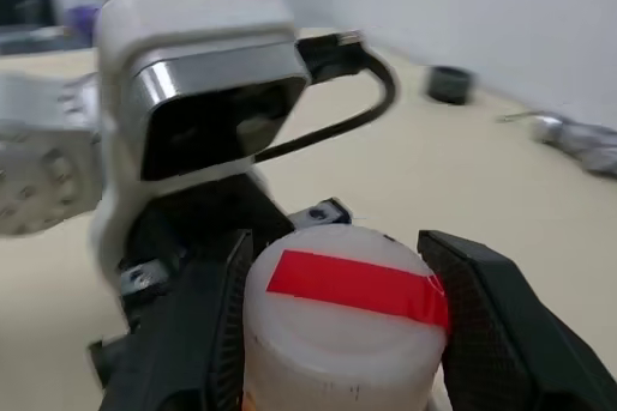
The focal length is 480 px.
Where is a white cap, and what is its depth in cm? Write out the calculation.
Position in the image: (346, 316)
Opposite edges: (245, 337), (445, 337)
Span in the image = 445 - 245 = 200 px
Actual span ≈ 3.4 cm
Distance from the camera = focal length · actual span / span in the image = 480 · 3.4 / 200 = 8.2 cm
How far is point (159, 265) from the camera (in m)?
0.141
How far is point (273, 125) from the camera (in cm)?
13.5
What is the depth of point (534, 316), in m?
0.067
